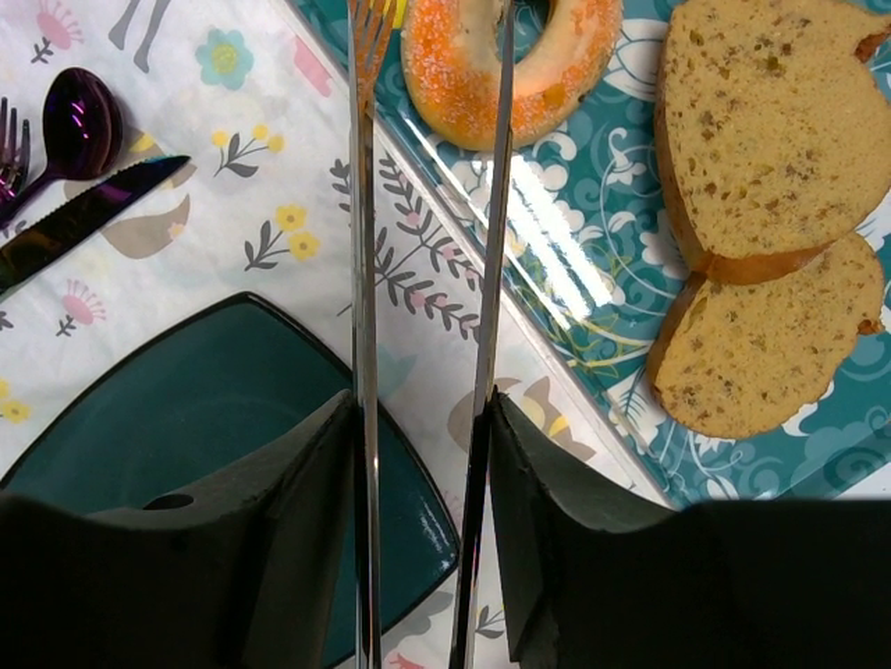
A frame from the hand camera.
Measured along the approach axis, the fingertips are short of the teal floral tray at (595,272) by 11 centimeters.
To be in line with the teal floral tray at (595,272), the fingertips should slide 8 centimeters to the right.
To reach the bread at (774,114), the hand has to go right.
